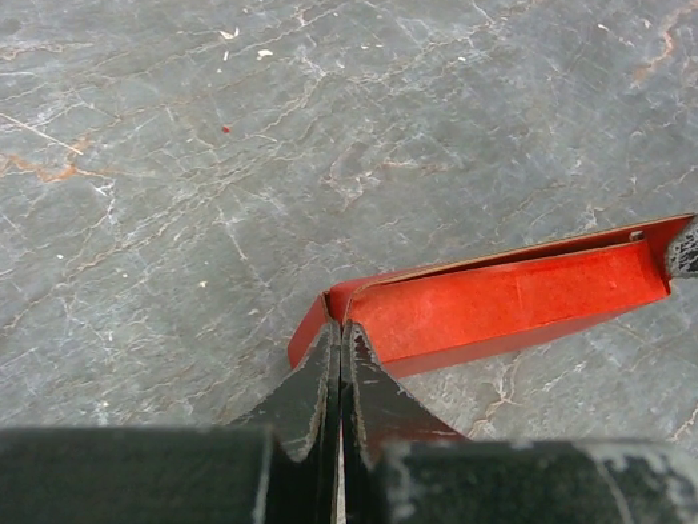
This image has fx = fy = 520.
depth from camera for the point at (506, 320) The point at (506, 320) sits about 6.7 inches away.
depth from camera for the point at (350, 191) The point at (350, 191) sits about 10.9 inches away.
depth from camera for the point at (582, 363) The point at (582, 363) sits about 10.1 inches away.
